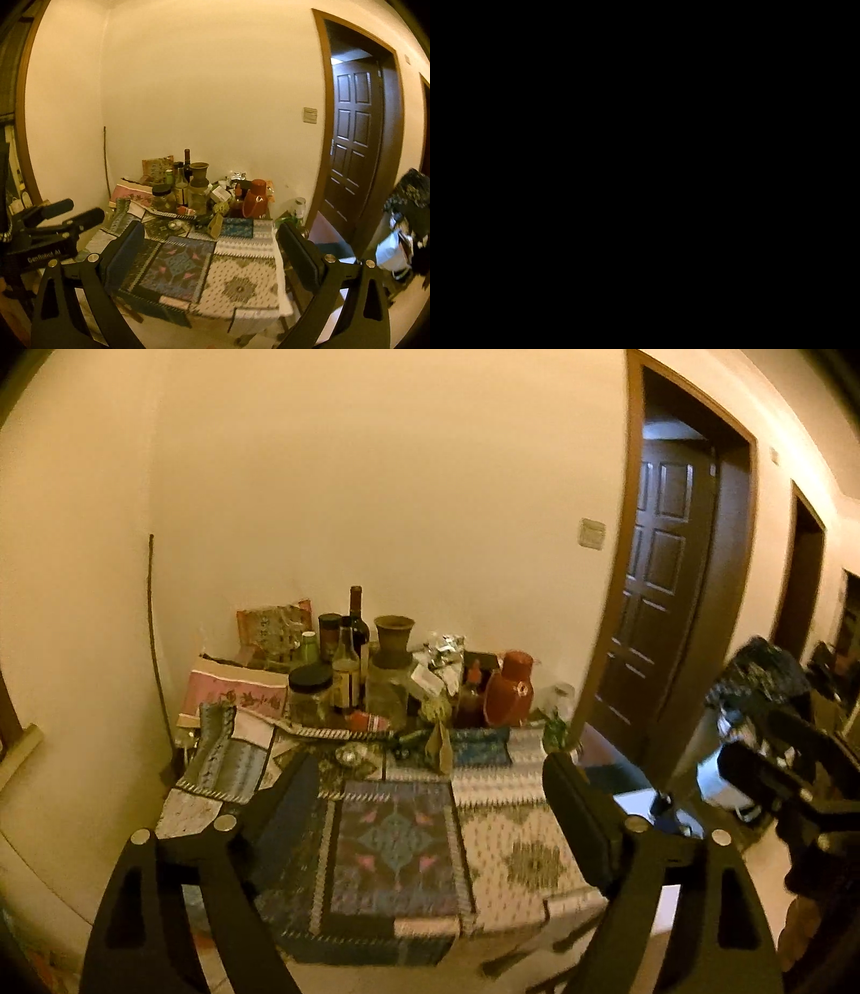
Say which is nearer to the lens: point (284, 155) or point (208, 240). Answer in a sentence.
Of point (284, 155) and point (208, 240), the shallower in depth is point (208, 240).
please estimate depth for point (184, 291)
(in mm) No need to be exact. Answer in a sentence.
Point (184, 291) sits 400 millimeters from the camera.
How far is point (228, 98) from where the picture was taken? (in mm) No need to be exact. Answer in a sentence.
The distance between the lens and point (228, 98) is 834 millimeters.
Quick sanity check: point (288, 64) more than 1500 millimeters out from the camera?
no
